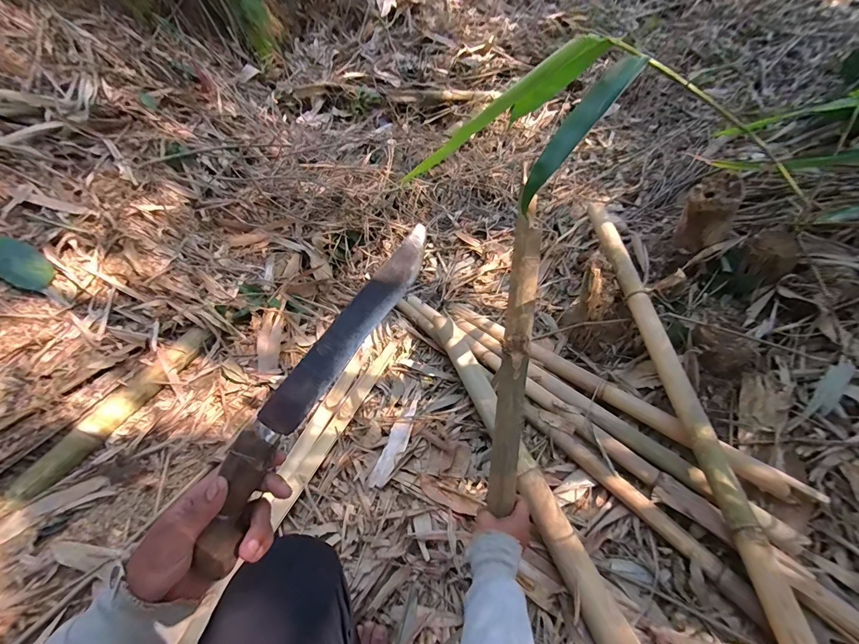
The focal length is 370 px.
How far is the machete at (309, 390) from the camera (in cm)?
35.5
